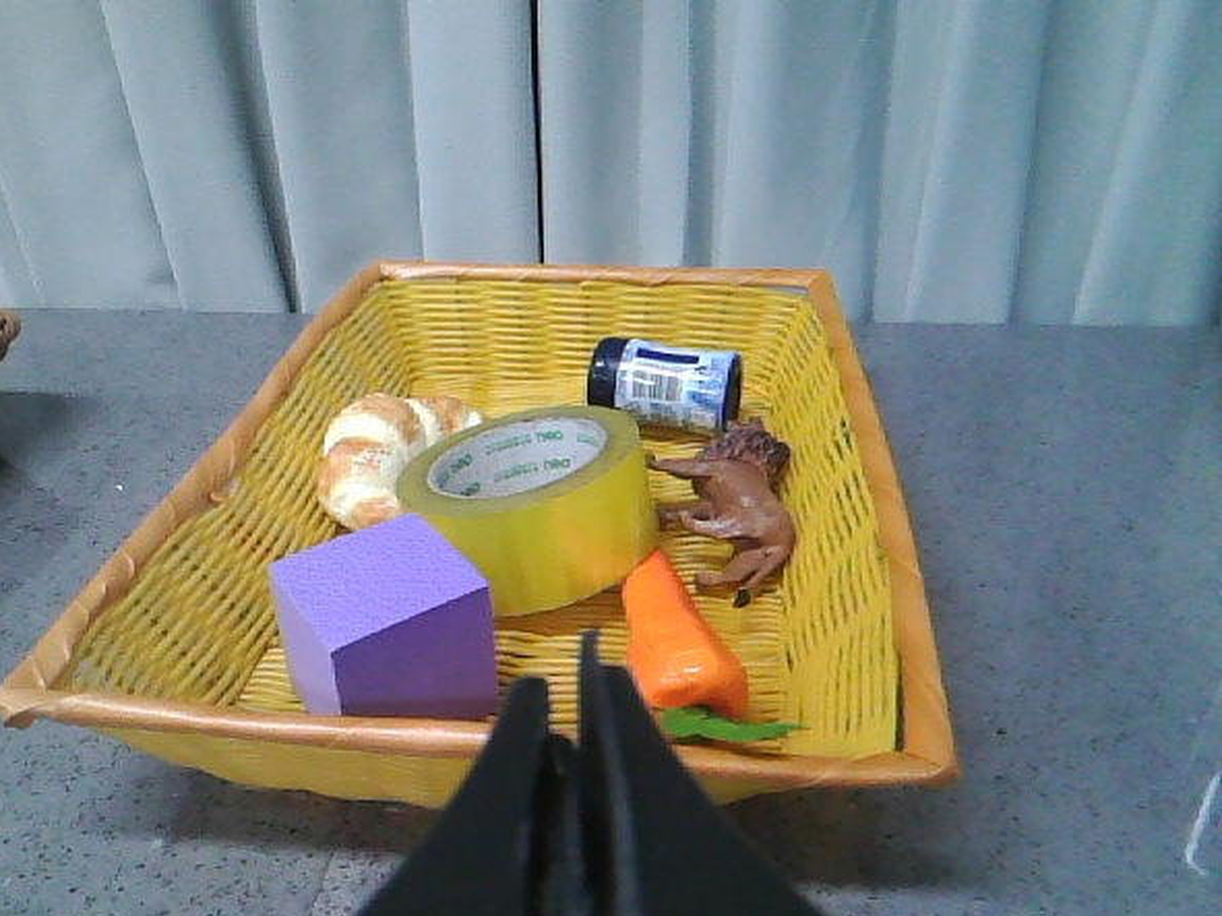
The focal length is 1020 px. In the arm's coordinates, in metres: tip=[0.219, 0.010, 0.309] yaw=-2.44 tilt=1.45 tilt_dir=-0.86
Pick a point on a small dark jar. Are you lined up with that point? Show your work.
Small dark jar: at (666, 385)
Going straight down, the gripper lands: below the picture
Error right in the picture ~ 0.047 m
Error up in the picture ~ 0.412 m
Picture right, in the arm's axes = (cos(yaw), sin(yaw)) = (cos(-2.44), sin(-2.44)) = (-0.764, -0.645)
Picture up, in the arm's axes = (-sin(yaw), cos(yaw)) = (0.645, -0.764)
Move = error right * picture right + error up * picture up = 0.047 * (-0.764, -0.645) + 0.412 * (0.645, -0.764) = (0.230, -0.345) m
Target = tip + move = (0.219, 0.010) + (0.230, -0.345) = (0.449, -0.335) m
Distance to move = sqrt(0.230**2 + (-0.345)**2) = 0.415 m
Lined up (within 0.02 m)? 0.415 >= 0.02, so no
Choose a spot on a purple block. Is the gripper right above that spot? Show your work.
Purple block: at (385, 615)
Going straight down, the gripper lands: below the picture
Error right in the picture ~ -0.067 m
Error up in the picture ~ 0.190 m
Picture right, in the arm's axes = (cos(yaw), sin(yaw)) = (cos(-2.44), sin(-2.44)) = (-0.764, -0.645)
Picture up, in the arm's axes = (-sin(yaw), cos(yaw)) = (0.645, -0.764)
Move = error right * picture right + error up * picture up = -0.067 * (-0.764, -0.645) + 0.190 * (0.645, -0.764) = (0.174, -0.102) m
Target = tip + move = (0.219, 0.010) + (0.174, -0.102) = (0.393, -0.092) m
Distance to move = sqrt(0.174**2 + (-0.102)**2) = 0.202 m
Lined up (within 0.02 m)? 0.202 >= 0.02, so no
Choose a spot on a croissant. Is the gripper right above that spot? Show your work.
Croissant: at (377, 453)
Going straight down, the gripper lands: below the picture
Error right in the picture ~ -0.095 m
Error up in the picture ~ 0.340 m
Picture right, in the arm's axes = (cos(yaw), sin(yaw)) = (cos(-2.44), sin(-2.44)) = (-0.764, -0.645)
Picture up, in the arm's axes = (-sin(yaw), cos(yaw)) = (0.645, -0.764)
Move = error right * picture right + error up * picture up = -0.095 * (-0.764, -0.645) + 0.340 * (0.645, -0.764) = (0.292, -0.198) m
Target = tip + move = (0.219, 0.010) + (0.292, -0.198) = (0.511, -0.188) m
Distance to move = sqrt(0.292**2 + (-0.198)**2) = 0.353 m
Lined up (within 0.02 m)? 0.353 >= 0.02, so no
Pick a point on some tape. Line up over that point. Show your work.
Tape: at (530, 505)
Going straight down, the gripper lands: below the picture
Error right in the picture ~ -0.020 m
Error up in the picture ~ 0.259 m
Picture right, in the arm's axes = (cos(yaw), sin(yaw)) = (cos(-2.44), sin(-2.44)) = (-0.764, -0.645)
Picture up, in the arm's axes = (-sin(yaw), cos(yaw)) = (0.645, -0.764)
Move = error right * picture right + error up * picture up = -0.020 * (-0.764, -0.645) + 0.259 * (0.645, -0.764) = (0.182, -0.185) m
Target = tip + move = (0.219, 0.010) + (0.182, -0.185) = (0.401, -0.175) m
Distance to move = sqrt(0.182**2 + (-0.185)**2) = 0.260 m
Lined up before moving (within 0.02 m)? 0.260 >= 0.02, so no
